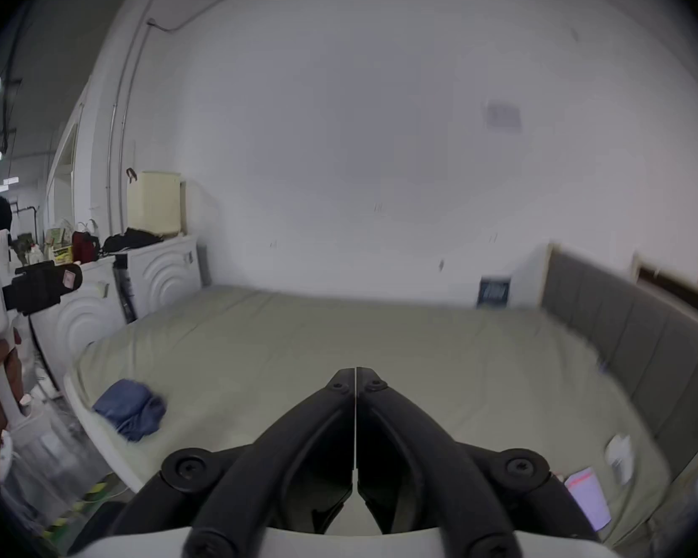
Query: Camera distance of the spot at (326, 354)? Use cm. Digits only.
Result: 75.7
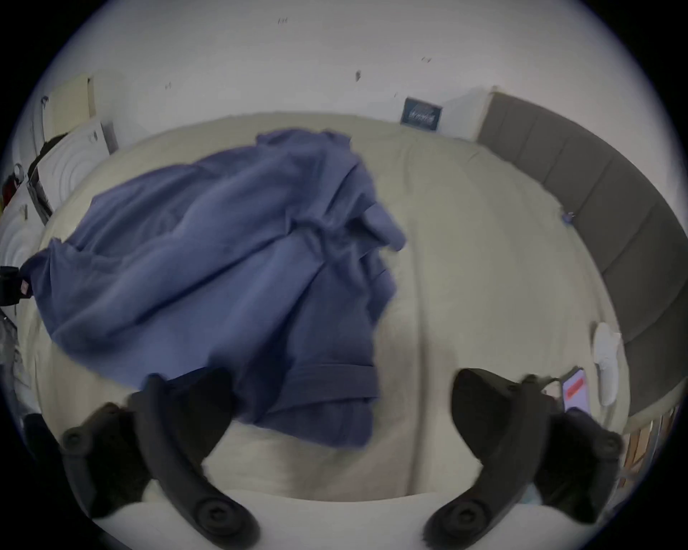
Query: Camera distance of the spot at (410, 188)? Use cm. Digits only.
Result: 24.8
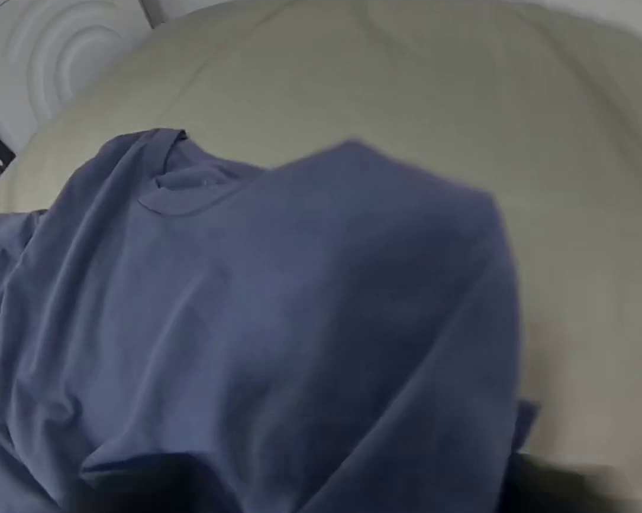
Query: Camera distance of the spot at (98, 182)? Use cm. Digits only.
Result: 23.5
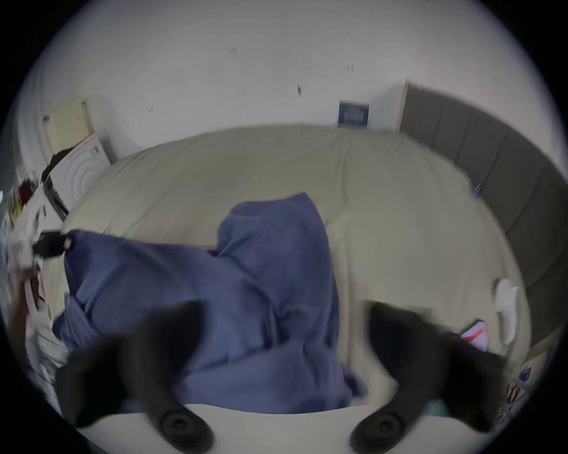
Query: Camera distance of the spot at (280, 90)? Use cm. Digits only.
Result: 69.5
